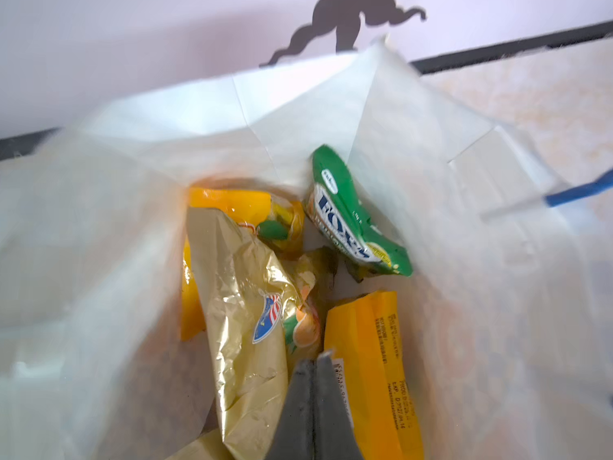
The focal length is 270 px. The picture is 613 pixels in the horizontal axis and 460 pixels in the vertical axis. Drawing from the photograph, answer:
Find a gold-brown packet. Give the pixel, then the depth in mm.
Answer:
(250, 325), 168 mm

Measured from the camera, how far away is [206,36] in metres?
0.344

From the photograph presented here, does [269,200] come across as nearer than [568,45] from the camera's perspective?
Yes

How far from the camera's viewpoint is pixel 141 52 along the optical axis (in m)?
0.343

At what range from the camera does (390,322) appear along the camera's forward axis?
224mm

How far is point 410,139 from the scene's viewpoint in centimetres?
16.5

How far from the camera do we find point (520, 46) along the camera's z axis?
17.50 inches

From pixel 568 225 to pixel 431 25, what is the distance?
0.410 m

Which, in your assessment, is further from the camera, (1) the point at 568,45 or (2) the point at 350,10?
(1) the point at 568,45

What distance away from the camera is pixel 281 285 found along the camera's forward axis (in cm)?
19.0

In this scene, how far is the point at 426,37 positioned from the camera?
414mm

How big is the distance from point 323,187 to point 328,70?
0.115 metres

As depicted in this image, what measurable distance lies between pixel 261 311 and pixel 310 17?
35.8 cm

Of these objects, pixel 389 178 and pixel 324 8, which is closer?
pixel 389 178

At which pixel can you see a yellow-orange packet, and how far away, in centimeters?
[372,367], 21.6 centimeters

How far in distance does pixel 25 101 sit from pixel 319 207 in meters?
0.440

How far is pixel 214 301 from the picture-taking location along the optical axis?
15.7 cm

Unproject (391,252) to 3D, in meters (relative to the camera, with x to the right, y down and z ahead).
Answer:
(0.074, 0.017, 0.237)

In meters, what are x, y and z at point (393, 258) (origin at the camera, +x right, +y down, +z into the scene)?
(0.076, 0.023, 0.236)
